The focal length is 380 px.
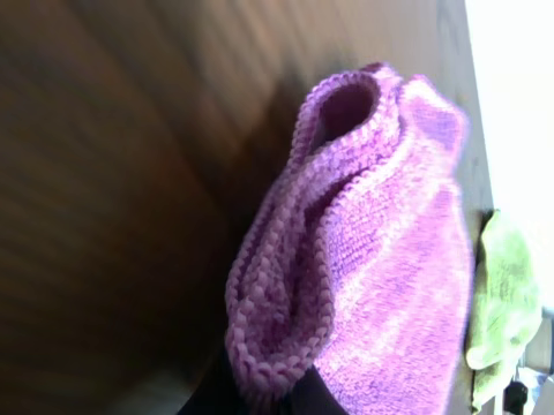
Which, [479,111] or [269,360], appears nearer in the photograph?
[269,360]

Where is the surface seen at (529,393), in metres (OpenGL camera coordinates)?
(0.741, -0.549, -1.138)

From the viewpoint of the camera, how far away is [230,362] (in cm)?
7.1

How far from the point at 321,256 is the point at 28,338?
66 mm

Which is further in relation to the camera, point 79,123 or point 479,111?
point 479,111

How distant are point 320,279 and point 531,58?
0.488 m

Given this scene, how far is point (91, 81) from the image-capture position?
2.69 inches

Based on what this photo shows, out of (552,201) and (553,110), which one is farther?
(552,201)

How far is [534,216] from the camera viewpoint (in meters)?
0.735

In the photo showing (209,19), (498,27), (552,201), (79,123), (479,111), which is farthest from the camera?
(552,201)

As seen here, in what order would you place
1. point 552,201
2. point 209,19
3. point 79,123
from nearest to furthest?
point 79,123
point 209,19
point 552,201

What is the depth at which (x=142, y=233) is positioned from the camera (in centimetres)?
8.0

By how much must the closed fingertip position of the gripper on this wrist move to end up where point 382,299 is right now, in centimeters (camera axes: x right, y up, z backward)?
(4.8, -0.2, -5.4)

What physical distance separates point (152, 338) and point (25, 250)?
0.035 meters

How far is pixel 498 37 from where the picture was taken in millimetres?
425

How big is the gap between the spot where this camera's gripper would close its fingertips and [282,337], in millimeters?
15

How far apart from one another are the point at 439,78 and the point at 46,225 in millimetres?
306

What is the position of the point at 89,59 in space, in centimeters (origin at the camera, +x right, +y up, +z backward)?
(-3.5, 2.8, -6.8)

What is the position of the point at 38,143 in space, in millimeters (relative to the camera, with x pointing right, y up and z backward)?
(-41, 11, -61)

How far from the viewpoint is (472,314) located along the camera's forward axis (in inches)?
18.87

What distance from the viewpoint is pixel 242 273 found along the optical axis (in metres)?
0.092

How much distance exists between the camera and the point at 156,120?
0.081 metres

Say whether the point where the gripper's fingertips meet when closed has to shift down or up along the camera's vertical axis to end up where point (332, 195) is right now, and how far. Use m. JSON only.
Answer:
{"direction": "up", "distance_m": 0.038}

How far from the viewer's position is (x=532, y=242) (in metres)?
0.824

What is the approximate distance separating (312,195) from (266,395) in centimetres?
5.7

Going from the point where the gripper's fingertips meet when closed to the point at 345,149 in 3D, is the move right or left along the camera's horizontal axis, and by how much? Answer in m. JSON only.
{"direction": "right", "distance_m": 0.027}

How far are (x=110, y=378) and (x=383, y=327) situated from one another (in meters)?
0.108
